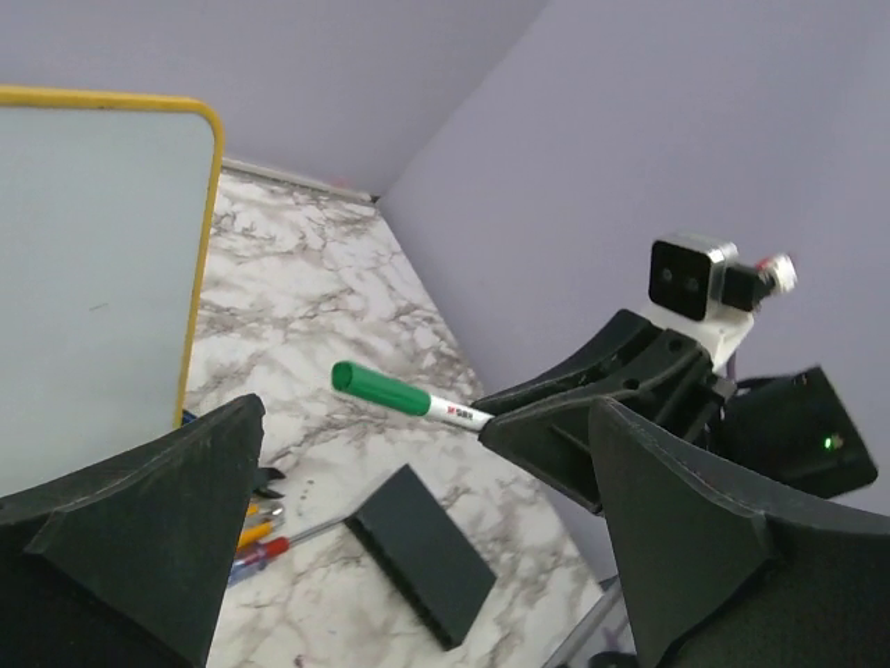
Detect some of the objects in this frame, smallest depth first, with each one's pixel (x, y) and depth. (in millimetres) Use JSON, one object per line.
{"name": "whiteboard with yellow frame", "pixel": [106, 199], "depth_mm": 252}
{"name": "red screwdriver", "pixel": [252, 560], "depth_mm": 425}
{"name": "black rectangular block", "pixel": [410, 536], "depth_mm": 541}

